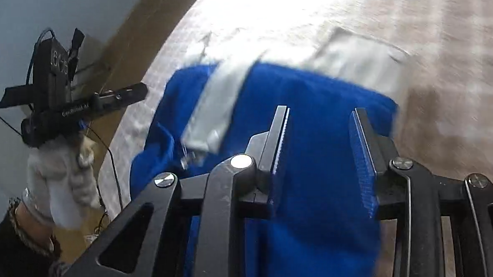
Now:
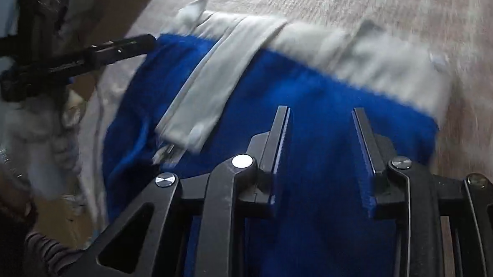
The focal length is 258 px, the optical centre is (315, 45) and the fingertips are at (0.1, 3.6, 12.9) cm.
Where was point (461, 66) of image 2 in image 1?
[427, 60]
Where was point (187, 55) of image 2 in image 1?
[198, 81]
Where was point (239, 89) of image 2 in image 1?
[243, 97]
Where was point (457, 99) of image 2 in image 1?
[423, 87]
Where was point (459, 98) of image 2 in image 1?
[425, 85]
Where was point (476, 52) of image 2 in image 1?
[440, 48]
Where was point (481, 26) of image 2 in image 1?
[443, 26]
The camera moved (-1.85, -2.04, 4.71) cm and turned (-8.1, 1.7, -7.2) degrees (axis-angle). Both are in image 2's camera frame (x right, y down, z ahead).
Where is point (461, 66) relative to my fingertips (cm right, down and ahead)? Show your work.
Same point in image 1: (427, 60)
Lens distortion: too large to triangulate
Estimated depth ≈ 17.8 cm
Right of the camera ≈ 11.4 cm
Down from the camera ≈ 1.6 cm
From the fingertips = (right, down, depth) − fingertips = (11.4, 1.6, 17.8) − (0.1, 3.6, 12.9) = (11.3, -2.0, 4.9) cm
If I closed now, would that point be between the fingertips? no
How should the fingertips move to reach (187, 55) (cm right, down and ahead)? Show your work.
Same point in image 1: (198, 81)
Lens distortion: too large to triangulate
Estimated depth ≈ 22.4 cm
Right of the camera ≈ -12.2 cm
Down from the camera ≈ 1.0 cm
From the fingertips = (right, down, depth) − fingertips = (-12.2, 1.0, 22.4) − (0.1, 3.6, 12.9) = (-12.3, -2.6, 9.5) cm
If I closed now, would that point be between the fingertips? no
